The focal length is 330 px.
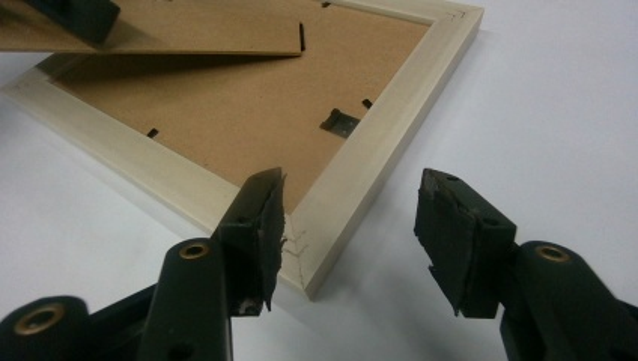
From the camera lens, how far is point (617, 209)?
142 millimetres

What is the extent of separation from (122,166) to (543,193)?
20.5 cm

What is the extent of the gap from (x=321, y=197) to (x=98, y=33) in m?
0.139

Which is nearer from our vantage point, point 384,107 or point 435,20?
point 384,107

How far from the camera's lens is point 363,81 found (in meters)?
0.186

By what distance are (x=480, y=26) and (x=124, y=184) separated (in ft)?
0.823

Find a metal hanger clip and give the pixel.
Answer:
(336, 121)

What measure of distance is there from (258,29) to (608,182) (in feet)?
0.685

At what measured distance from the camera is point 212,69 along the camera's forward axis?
0.209 m

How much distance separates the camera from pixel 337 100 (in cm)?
18.0

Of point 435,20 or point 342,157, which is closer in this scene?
point 342,157

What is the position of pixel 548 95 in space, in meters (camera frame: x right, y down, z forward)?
(0.130, -0.048, 0.183)

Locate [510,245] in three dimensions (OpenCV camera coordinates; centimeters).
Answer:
(4.1, 1.4, 6.9)

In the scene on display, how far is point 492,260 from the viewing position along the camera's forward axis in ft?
0.230

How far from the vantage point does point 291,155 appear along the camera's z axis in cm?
16.2

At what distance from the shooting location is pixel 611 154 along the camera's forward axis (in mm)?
157

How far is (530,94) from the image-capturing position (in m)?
0.185
